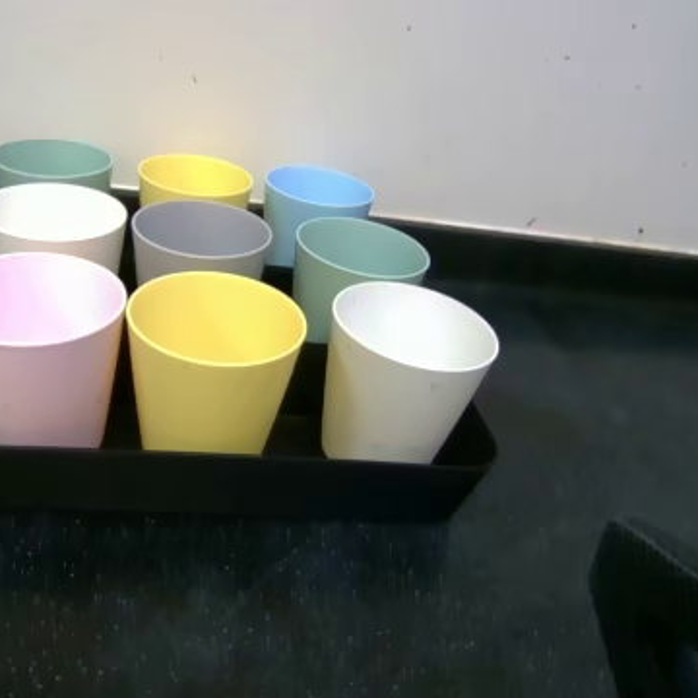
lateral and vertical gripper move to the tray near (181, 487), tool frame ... left 0.044 meters, down 0.098 meters
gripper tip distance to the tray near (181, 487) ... 0.177 meters
